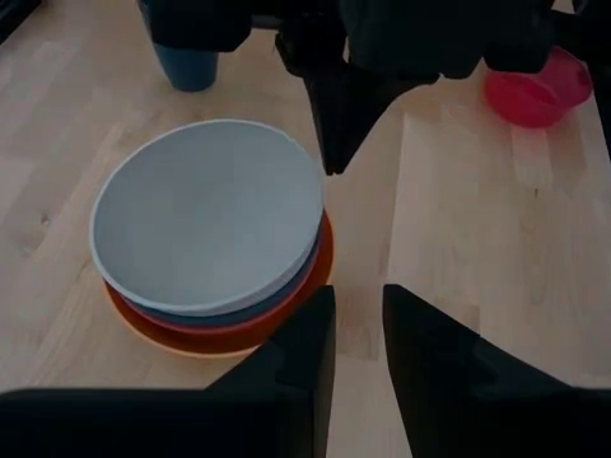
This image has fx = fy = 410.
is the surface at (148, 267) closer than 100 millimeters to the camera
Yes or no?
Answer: no
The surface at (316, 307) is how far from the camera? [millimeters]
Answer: 90
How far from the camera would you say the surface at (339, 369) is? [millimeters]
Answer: 331
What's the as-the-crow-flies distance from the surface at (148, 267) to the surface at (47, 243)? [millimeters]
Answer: 156
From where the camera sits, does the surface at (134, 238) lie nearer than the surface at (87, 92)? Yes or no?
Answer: yes
